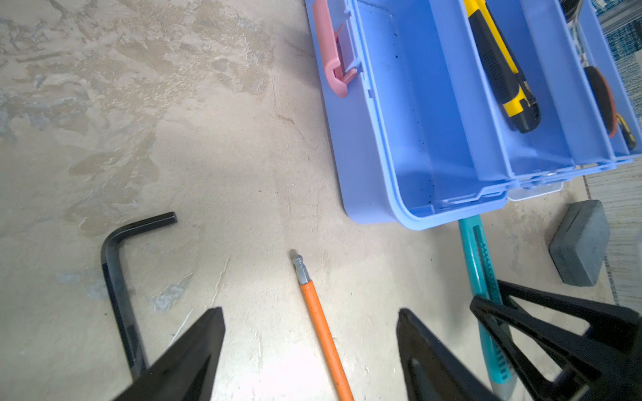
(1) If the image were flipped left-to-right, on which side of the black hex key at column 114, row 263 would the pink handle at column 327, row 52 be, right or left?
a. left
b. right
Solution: a
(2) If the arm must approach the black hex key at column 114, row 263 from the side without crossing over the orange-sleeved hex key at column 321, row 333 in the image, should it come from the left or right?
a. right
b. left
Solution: b
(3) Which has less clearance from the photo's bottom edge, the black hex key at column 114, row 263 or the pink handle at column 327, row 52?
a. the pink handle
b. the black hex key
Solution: b
